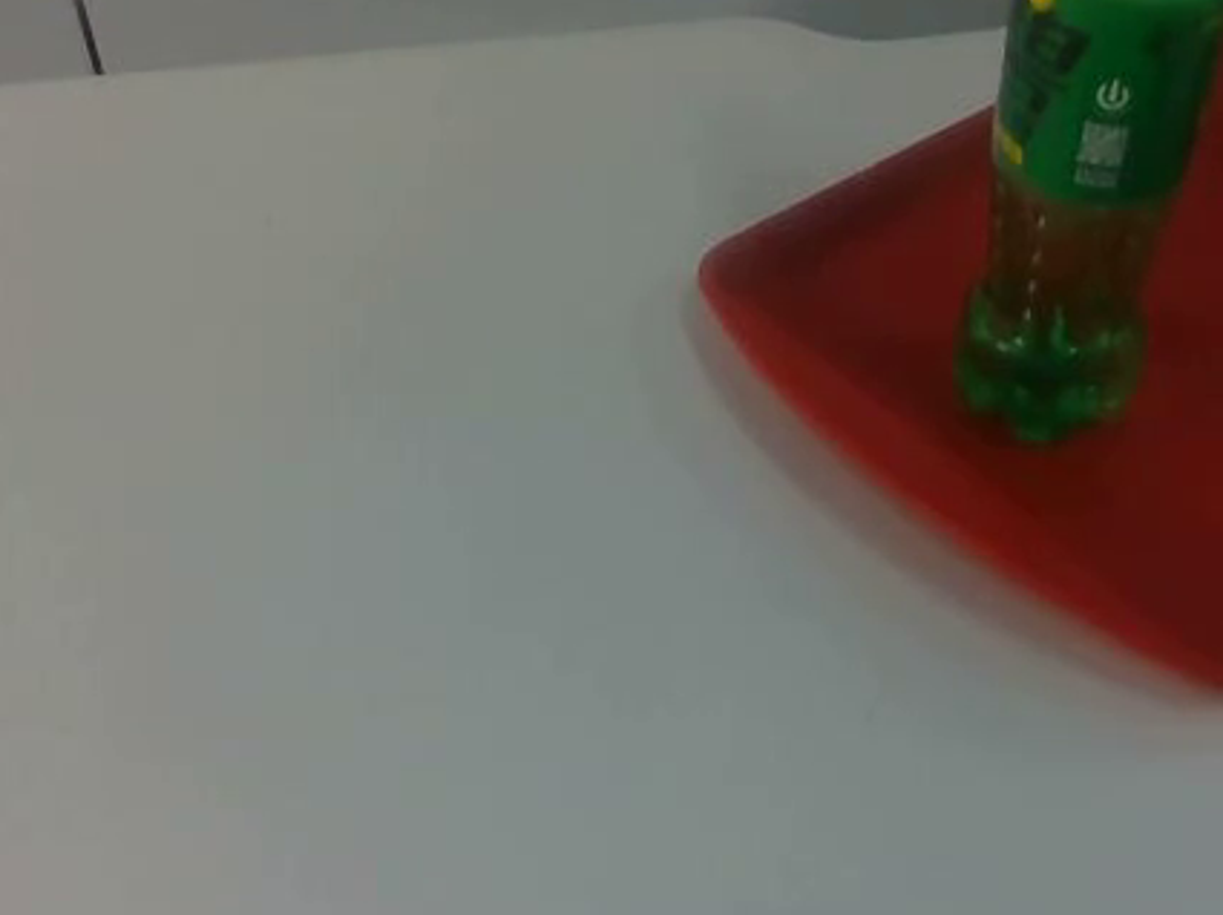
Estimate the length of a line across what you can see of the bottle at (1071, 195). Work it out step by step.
Actual size ≈ 5.1 cm
Opposite edges: (993, 175), (1163, 219)
Size in the image = √((1163 - 993)² + (219 - 175)²) = 176 px
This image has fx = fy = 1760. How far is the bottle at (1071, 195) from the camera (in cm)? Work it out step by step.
Depth = focal length × actual size / size in the image = 1760 × 5.1 / 176 = 51.0 cm
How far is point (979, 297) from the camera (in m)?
0.56
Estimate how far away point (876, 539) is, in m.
0.55
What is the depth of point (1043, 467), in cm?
57.0
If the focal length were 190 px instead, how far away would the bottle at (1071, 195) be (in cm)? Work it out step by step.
Depth = focal length × actual size / size in the image = 190 × 5.1 / 176 = 5.5 cm
